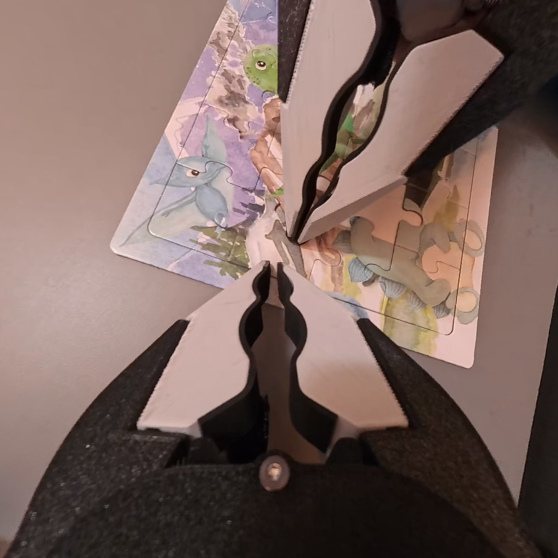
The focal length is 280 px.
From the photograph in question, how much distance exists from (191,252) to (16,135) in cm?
11.0

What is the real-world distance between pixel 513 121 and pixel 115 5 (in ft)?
0.96

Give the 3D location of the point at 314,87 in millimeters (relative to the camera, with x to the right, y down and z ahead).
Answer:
(13, -71, 109)

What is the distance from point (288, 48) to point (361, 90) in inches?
4.82

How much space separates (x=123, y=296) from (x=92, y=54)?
5.83 inches

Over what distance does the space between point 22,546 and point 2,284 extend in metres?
0.13

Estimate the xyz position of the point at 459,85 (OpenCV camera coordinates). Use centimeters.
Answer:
(5.7, -6.0, 9.1)

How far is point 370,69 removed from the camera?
108 mm

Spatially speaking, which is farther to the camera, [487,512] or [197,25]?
[197,25]

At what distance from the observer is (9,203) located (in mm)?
143

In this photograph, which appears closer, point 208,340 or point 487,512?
point 487,512

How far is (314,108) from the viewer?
112mm

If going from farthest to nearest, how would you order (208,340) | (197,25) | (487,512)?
1. (197,25)
2. (208,340)
3. (487,512)

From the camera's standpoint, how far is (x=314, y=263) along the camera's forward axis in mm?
166

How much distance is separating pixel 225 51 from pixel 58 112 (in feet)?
0.35

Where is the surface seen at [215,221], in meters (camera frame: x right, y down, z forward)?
(-0.037, -0.032, 0.161)

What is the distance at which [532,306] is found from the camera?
18.6 centimetres

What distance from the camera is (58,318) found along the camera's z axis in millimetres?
134

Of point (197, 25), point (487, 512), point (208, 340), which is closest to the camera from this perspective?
point (487, 512)

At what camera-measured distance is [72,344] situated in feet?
0.43

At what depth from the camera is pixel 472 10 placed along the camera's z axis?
8.4cm

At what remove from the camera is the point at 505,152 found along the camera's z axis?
0.22 meters
